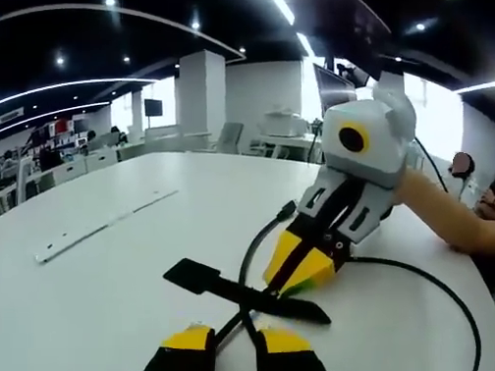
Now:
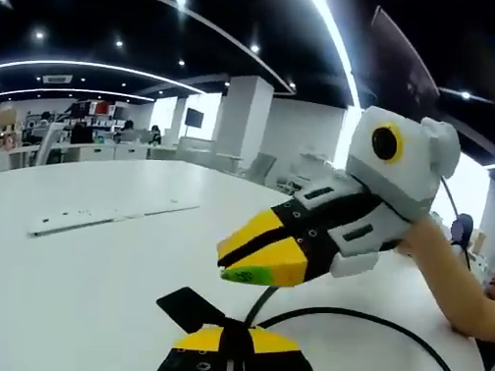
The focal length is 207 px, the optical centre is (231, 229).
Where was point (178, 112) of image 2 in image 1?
[136, 106]
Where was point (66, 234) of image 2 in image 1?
[71, 251]
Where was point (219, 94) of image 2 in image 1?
[172, 78]
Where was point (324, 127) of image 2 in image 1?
[283, 82]
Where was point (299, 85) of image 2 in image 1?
[249, 49]
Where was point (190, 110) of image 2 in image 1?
[147, 101]
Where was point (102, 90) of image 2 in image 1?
[56, 110]
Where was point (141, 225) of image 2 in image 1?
[133, 221]
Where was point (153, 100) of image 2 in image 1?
[109, 102]
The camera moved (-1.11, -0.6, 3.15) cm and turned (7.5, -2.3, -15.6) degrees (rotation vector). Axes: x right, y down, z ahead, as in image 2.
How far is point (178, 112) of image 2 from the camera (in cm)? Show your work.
Same point in image 1: (136, 106)
Lens distortion: too large to triangulate
Estimated depth ~ 560.1 cm
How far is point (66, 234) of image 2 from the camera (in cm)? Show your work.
Same point in image 1: (71, 251)
Lens distortion: too large to triangulate
Estimated depth ~ 19.4 cm
